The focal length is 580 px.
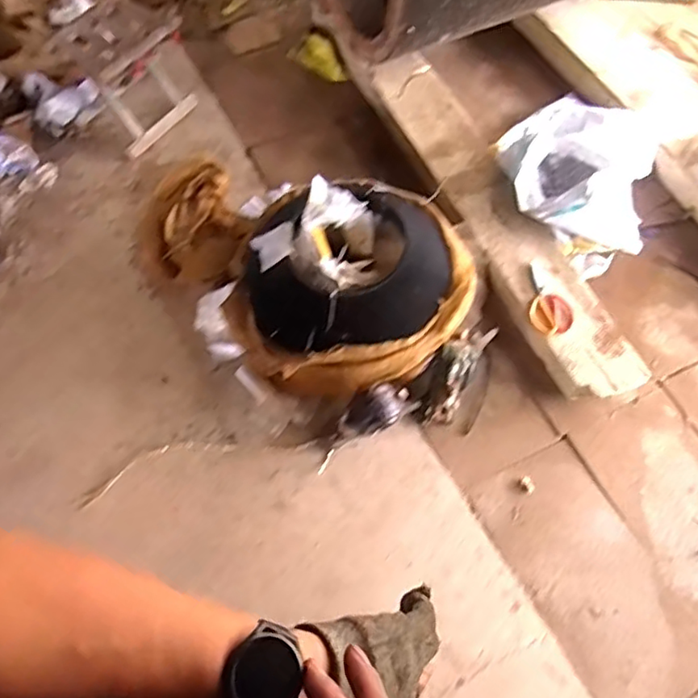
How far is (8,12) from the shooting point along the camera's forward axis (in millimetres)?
1768

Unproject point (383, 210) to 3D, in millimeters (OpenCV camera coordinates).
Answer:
(82, -328, 1390)

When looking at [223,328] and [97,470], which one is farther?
[223,328]

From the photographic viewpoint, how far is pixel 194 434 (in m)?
1.38

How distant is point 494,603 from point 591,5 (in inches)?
74.88

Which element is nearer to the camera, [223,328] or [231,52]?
[223,328]

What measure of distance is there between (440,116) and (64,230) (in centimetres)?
110.8

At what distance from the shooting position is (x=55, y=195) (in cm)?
162.7

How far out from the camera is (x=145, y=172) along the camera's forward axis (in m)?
1.68

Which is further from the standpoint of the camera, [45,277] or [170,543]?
[45,277]

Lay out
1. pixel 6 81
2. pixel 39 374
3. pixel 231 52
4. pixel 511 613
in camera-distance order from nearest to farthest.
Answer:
1. pixel 511 613
2. pixel 39 374
3. pixel 6 81
4. pixel 231 52

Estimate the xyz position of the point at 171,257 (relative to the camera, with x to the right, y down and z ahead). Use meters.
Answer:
(-0.463, -0.237, 1.523)

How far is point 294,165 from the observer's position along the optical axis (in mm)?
1743

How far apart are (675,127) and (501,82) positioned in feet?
1.73

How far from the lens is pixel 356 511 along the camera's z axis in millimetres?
1314

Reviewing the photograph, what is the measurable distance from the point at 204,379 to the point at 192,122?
2.724ft

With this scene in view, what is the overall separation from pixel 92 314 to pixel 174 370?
273mm

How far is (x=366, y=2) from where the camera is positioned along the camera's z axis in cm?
171.8

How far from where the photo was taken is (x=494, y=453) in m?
1.40

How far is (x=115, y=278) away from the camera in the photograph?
60.82 inches

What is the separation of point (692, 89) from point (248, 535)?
1753 mm

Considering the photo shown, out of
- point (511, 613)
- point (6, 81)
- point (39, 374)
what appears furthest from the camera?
point (6, 81)

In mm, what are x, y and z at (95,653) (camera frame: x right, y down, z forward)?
(-133, 160, 302)
